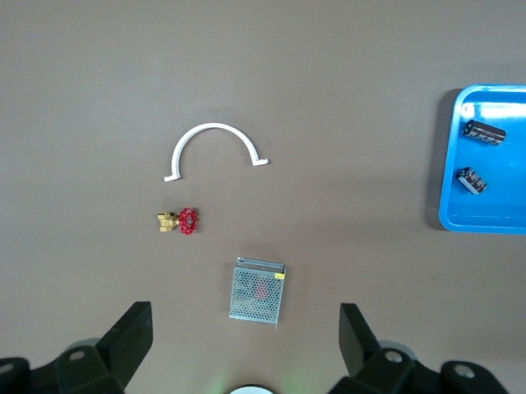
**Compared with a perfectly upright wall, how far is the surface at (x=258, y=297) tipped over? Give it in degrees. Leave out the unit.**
89

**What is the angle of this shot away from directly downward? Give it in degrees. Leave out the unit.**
11

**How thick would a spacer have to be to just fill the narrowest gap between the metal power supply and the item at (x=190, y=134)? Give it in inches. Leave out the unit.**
7

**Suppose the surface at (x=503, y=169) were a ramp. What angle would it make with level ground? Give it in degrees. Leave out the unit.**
0

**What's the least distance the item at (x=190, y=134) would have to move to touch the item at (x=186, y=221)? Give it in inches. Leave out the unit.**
2

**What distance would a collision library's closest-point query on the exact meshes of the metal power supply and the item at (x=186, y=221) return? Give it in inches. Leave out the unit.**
4

